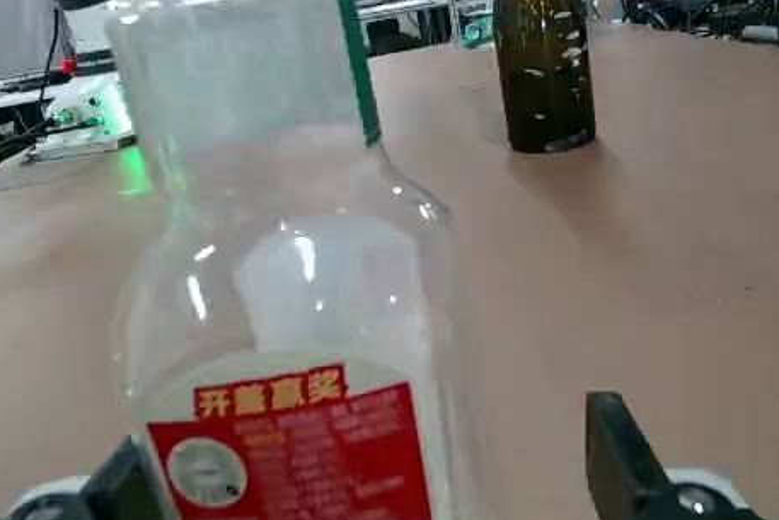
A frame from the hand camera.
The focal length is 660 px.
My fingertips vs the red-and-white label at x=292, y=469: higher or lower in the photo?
Higher

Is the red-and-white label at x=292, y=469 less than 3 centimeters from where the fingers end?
No

